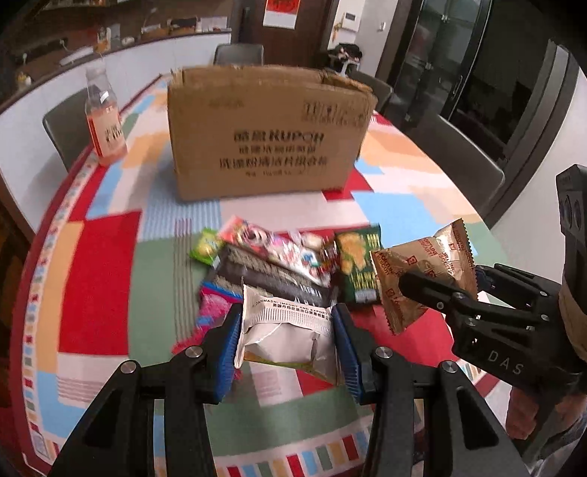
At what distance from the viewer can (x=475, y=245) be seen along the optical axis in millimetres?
341

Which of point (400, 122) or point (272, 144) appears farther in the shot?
point (400, 122)

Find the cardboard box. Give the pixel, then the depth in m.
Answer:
(268, 134), 0.230 m

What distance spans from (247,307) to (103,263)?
21.2 cm

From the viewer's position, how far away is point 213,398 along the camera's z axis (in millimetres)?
57

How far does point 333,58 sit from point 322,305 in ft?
8.104

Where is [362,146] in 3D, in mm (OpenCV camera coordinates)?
(156, -208, 476)

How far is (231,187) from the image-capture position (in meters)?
0.272

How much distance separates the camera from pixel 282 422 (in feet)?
0.464

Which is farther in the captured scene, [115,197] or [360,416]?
[115,197]

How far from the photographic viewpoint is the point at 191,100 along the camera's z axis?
173 mm

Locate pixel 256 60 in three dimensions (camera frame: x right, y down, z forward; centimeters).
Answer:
(-26.7, -135.9, 135.5)

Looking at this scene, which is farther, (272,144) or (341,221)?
(341,221)

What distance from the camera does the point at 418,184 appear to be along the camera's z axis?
420mm

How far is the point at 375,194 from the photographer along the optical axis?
35.7 centimetres

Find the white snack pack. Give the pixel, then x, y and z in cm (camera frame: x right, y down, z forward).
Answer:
(287, 333), at (-0.3, 4.3, 9.8)

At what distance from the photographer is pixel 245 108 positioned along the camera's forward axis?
0.653 feet

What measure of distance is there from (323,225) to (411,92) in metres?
1.893

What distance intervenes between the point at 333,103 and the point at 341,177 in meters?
0.116
